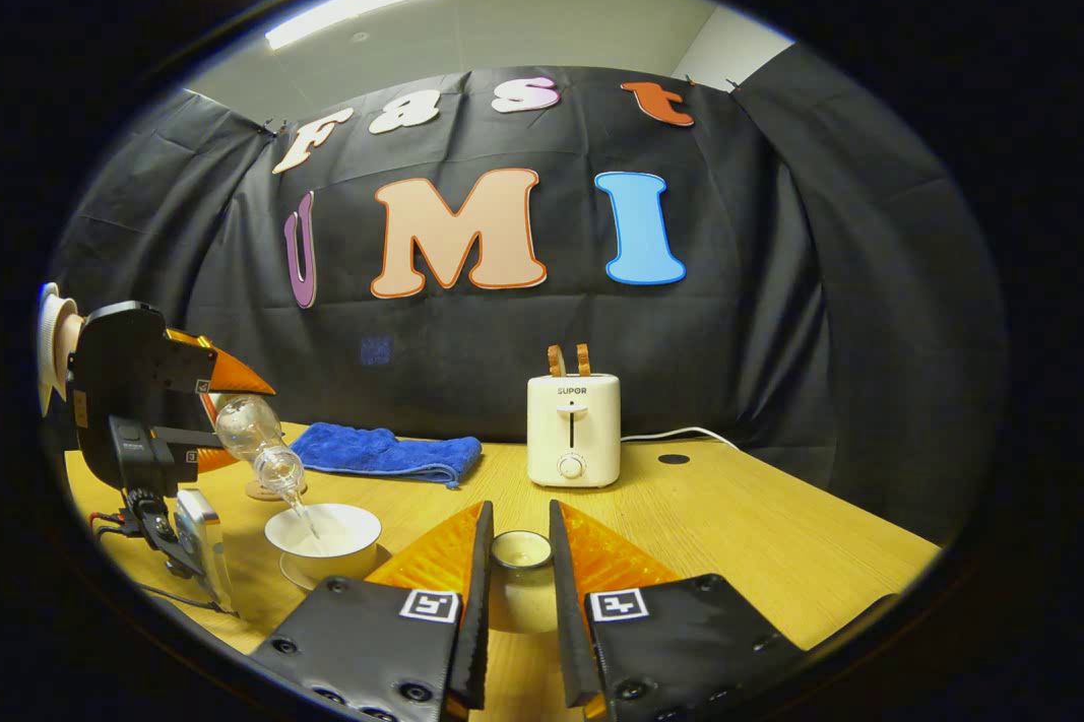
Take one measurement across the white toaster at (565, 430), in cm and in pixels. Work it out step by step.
Physical size ≈ 12.5 cm
Edges: (527, 430), (620, 430)
Size in pixels = 620 − 527 = 93 px
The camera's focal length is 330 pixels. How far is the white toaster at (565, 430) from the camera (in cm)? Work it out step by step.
Distance = focal length × physical size / size in pixels = 330 × 12.5 / 93 = 44.4 cm
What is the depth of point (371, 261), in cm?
65.9
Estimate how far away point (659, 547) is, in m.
0.240
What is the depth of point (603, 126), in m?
0.604
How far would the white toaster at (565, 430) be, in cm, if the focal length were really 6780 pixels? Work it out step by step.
Distance = focal length × physical size / size in pixels = 6780 × 12.5 / 93 = 911.3 cm
